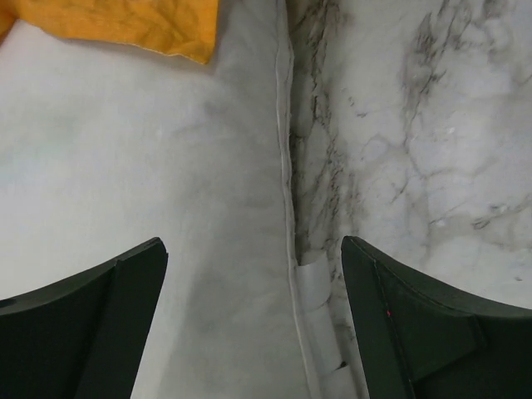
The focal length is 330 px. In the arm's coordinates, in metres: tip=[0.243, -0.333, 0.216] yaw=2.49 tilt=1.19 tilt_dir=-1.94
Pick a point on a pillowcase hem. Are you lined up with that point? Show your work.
Pillowcase hem: pixel (125, 20)
Where the gripper would land if it went straight down: (379, 261)
Offset right in the picture ~ -0.091 m
Offset up in the picture ~ 0.153 m
Picture right, in the arm's axes = (cos(yaw), sin(yaw)) = (cos(2.49), sin(2.49)) = (-0.795, 0.606)
Picture up, in the arm's axes = (-sin(yaw), cos(yaw)) = (-0.606, -0.795)
Move = offset right * picture right + offset up * picture up = -0.091 * (-0.795, 0.606) + 0.153 * (-0.606, -0.795) = (-0.020, -0.177) m
Target = tip + move = (0.243, -0.333) + (-0.020, -0.177) = (0.223, -0.510) m
Distance to move = sqrt((-0.020)**2 + (-0.177)**2) = 0.178 m
Lined up (within 0.02 m)? 0.178 >= 0.02, so no
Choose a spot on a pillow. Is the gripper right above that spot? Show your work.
Pillow: pixel (125, 165)
Where the gripper would land if it went straight down: (379, 261)
Offset right in the picture ~ -0.088 m
Offset up in the picture ~ 0.052 m
Picture right, in the arm's axes = (cos(yaw), sin(yaw)) = (cos(2.49), sin(2.49)) = (-0.795, 0.606)
Picture up, in the arm's axes = (-sin(yaw), cos(yaw)) = (-0.606, -0.795)
Move = offset right * picture right + offset up * picture up = -0.088 * (-0.795, 0.606) + 0.052 * (-0.606, -0.795) = (0.038, -0.095) m
Target = tip + move = (0.243, -0.333) + (0.038, -0.095) = (0.281, -0.428) m
Distance to move = sqrt(0.038**2 + (-0.095)**2) = 0.102 m
Lined up (within 0.02 m)? 0.102 >= 0.02, so no
